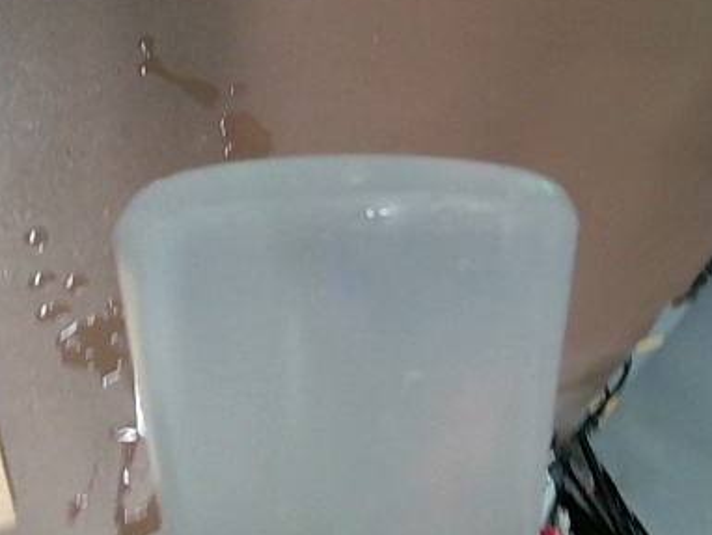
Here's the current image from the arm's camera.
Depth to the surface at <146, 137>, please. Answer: Depth: 17.5 in.
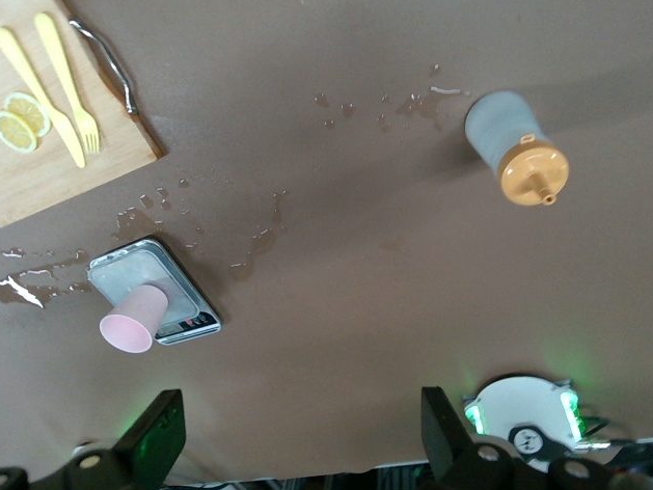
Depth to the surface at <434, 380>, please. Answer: Depth: 28.9 in.
